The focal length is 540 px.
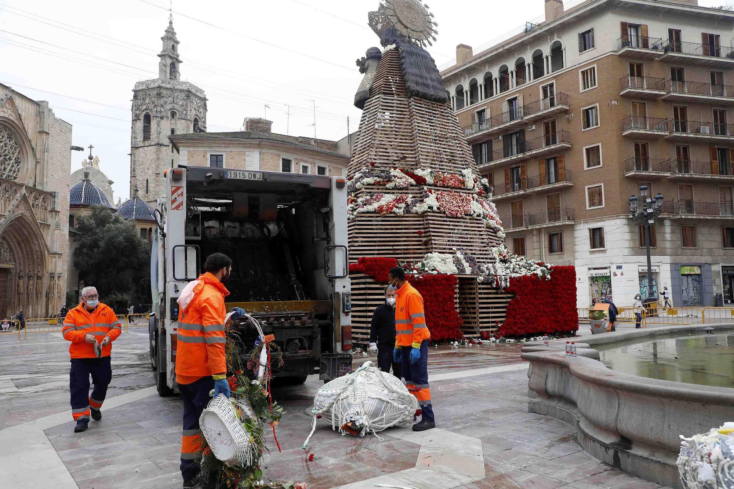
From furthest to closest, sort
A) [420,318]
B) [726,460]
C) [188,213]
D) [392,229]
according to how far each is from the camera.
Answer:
1. [392,229]
2. [188,213]
3. [420,318]
4. [726,460]

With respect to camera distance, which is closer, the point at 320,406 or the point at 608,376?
the point at 608,376

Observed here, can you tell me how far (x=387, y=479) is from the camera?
14.7 ft

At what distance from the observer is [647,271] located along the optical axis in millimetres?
32031

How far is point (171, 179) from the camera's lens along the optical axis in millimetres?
7152

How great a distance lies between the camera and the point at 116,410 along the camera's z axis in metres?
7.68

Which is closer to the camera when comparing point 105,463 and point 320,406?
point 105,463

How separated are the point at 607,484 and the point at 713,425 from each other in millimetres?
954

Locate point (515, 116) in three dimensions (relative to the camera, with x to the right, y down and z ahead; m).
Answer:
(11.10, -9.60, 40.59)

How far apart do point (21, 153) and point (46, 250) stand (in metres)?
6.87

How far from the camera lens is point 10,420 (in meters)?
7.05

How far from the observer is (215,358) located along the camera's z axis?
421 cm

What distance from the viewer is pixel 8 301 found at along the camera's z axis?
36.1m

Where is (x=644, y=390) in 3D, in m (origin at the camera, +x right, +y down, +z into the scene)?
(2.09, 1.10, 4.09)

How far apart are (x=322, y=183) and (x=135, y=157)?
6805 centimetres

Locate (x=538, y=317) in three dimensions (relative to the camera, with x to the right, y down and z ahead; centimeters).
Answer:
(555, 235, 1759)

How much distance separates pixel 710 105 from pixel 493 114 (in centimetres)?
1459

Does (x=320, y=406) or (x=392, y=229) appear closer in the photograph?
(x=320, y=406)

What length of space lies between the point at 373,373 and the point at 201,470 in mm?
2682

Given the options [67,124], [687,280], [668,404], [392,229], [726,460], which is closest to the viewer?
[726,460]

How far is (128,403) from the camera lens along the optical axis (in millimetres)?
8188

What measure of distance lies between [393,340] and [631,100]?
33477 mm

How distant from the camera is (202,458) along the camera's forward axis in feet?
13.6
